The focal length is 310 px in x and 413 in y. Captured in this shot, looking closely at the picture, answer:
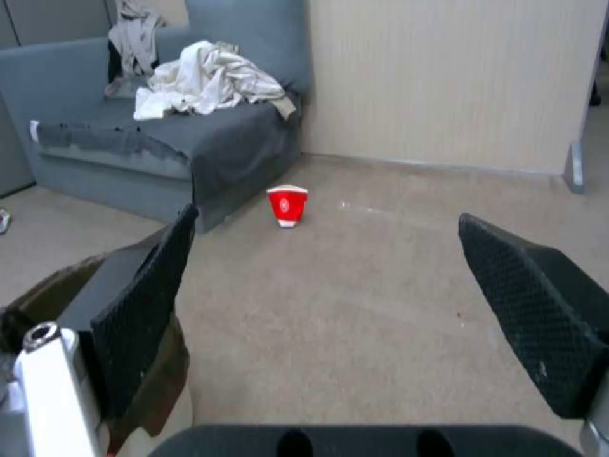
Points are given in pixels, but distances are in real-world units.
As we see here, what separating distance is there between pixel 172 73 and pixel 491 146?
144.9 cm

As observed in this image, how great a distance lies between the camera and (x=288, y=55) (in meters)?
1.44

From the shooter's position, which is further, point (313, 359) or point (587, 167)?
point (587, 167)

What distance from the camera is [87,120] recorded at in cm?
140.4

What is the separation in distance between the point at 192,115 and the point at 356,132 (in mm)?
770

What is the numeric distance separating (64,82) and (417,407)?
6.917 ft

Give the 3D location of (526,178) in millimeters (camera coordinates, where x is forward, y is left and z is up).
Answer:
(1248, -890, 153)

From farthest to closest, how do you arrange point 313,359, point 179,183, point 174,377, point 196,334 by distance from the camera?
point 179,183 → point 196,334 → point 313,359 → point 174,377

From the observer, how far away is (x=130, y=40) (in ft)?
5.91

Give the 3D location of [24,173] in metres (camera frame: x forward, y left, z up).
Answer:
(1.772, 1.625, 0.236)

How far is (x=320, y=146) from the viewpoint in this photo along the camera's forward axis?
166.7cm

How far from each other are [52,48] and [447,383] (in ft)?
7.14

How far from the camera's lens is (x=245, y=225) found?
1183 millimetres

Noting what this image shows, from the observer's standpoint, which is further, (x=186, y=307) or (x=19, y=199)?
(x=19, y=199)

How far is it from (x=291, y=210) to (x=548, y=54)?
1.03 metres

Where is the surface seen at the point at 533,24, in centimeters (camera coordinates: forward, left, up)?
(111.9, -82.4, 55.6)

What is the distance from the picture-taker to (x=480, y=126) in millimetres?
1301

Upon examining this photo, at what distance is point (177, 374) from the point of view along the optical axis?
517 mm

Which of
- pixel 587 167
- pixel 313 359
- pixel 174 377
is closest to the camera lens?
pixel 174 377

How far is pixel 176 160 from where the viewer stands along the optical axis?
3.438ft

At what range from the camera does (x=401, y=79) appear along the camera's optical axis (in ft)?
4.52

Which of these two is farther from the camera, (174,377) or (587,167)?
(587,167)

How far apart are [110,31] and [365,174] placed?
1688 mm
